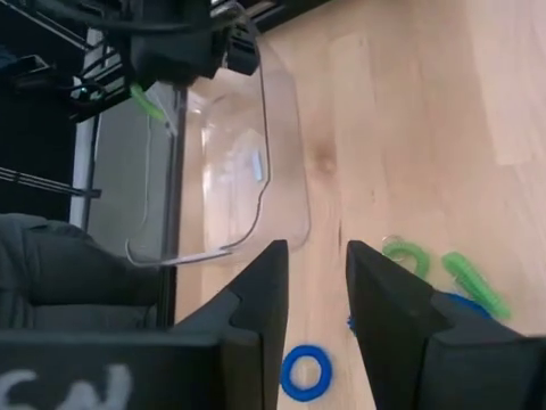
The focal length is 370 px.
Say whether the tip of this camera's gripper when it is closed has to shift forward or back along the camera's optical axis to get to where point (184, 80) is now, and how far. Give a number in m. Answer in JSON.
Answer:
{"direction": "forward", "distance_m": 0.180}

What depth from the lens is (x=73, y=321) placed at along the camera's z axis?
2.351ft

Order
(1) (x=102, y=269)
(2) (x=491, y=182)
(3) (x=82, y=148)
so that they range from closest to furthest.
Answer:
(2) (x=491, y=182) → (1) (x=102, y=269) → (3) (x=82, y=148)

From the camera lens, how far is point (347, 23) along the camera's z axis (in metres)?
0.42

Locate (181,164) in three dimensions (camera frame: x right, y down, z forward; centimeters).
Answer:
(-13.1, -5.8, 53.5)

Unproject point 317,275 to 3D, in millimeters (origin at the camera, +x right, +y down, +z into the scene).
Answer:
(45, 70, 369)

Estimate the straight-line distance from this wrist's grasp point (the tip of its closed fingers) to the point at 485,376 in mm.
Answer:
66

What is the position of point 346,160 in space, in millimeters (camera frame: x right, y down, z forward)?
(76, -47, 383)

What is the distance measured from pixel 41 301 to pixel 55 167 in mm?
1923

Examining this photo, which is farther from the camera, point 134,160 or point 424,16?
point 134,160

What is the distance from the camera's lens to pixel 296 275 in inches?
15.09

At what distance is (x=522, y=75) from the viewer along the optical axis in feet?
1.01

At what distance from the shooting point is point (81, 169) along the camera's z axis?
249.1 cm

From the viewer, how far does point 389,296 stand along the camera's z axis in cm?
7.2

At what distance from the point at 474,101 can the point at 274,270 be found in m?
0.32

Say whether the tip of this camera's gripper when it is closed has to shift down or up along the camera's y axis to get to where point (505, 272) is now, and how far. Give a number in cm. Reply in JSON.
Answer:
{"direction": "down", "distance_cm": 3.4}

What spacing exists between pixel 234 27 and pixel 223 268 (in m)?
0.26

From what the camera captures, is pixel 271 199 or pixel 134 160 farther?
pixel 134 160

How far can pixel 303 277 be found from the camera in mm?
377

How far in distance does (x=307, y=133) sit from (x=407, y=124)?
0.366ft

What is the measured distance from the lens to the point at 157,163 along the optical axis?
0.55m

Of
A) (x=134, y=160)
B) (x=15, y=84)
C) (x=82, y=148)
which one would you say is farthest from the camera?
(x=82, y=148)

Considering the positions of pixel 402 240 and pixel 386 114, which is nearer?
pixel 402 240

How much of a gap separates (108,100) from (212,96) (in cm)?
24.8

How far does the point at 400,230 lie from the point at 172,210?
0.32m

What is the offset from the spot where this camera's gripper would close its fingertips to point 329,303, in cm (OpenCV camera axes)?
(4.1, 7.6, 24.6)

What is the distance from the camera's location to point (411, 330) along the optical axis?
63 millimetres
